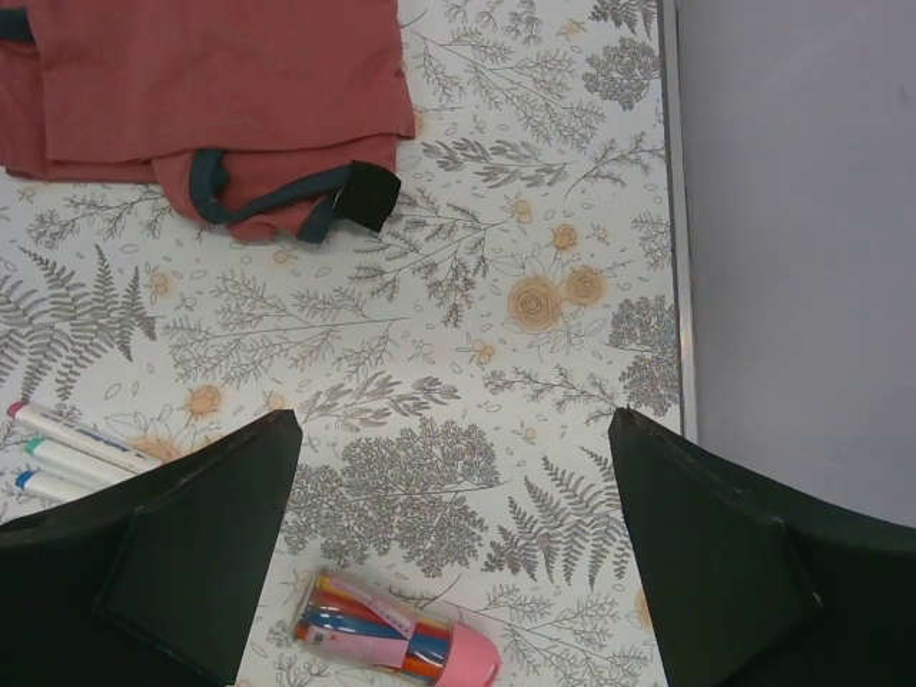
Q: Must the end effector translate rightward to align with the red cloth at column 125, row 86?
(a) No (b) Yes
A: (a)
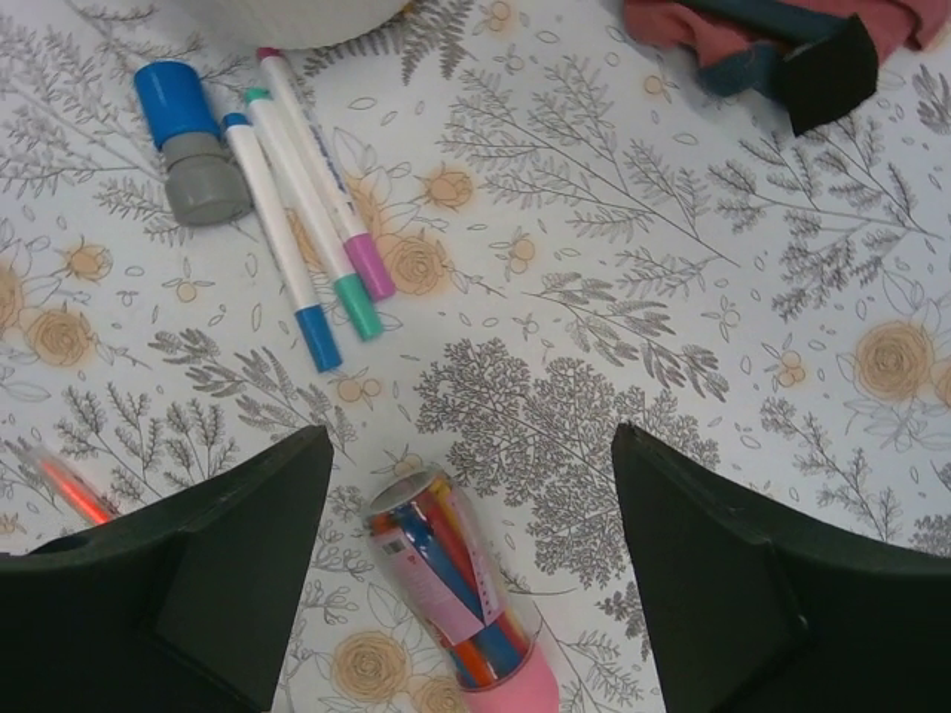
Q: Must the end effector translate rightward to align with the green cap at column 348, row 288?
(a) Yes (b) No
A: (b)
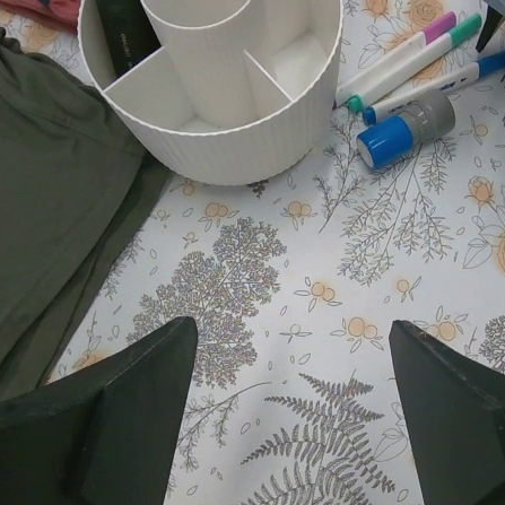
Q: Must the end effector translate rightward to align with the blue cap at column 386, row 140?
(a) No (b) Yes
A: (b)
